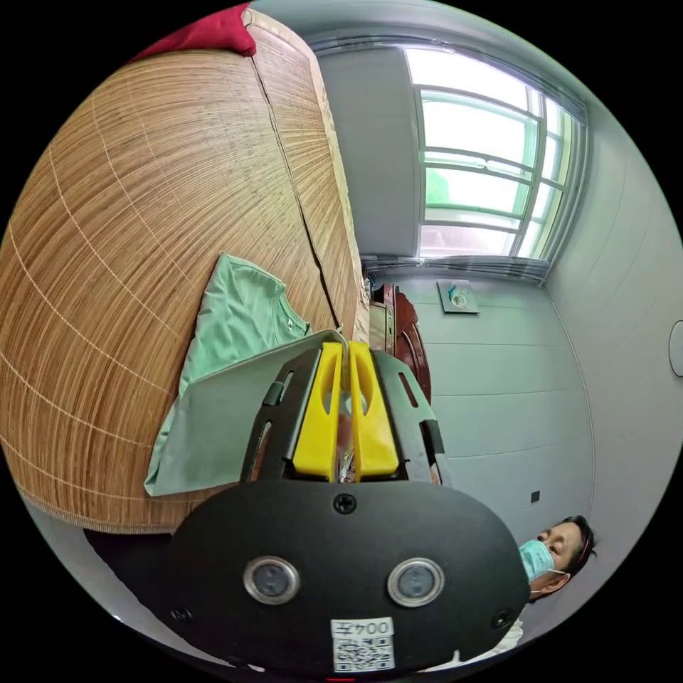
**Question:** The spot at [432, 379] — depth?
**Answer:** 1.72 meters

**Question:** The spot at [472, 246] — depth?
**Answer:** 2.02 meters

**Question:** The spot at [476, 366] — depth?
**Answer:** 1.69 meters

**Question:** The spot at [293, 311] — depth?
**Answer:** 0.50 meters

